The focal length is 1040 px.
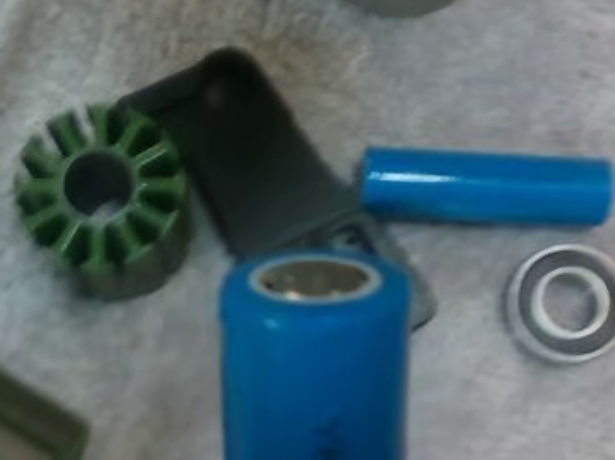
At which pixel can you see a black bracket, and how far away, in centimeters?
(255,162), 26.3 centimeters

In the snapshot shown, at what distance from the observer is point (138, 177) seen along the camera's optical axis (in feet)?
0.77

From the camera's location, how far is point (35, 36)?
0.28 m

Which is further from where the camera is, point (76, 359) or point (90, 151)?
point (76, 359)

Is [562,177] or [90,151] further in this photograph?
[562,177]

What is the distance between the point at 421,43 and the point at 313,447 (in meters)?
0.23

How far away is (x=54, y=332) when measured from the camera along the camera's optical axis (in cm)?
26.2

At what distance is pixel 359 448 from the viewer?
0.246 feet

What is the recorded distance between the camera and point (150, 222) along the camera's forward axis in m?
0.23

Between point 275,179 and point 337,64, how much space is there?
0.04 metres

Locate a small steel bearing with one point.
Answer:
(567, 302)

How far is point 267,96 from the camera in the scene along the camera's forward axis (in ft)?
0.88

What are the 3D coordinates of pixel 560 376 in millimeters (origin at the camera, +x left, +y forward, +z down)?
(-64, 267, 37)

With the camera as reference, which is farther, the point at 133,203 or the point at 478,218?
the point at 478,218

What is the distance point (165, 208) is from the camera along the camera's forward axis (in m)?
0.24

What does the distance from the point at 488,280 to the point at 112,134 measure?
10.3 centimetres

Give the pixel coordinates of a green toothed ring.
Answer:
[103, 196]

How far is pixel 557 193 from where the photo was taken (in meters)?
0.26

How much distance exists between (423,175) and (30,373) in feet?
0.36

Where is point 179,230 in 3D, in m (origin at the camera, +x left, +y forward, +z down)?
(0.030, 0.244, 0.000)
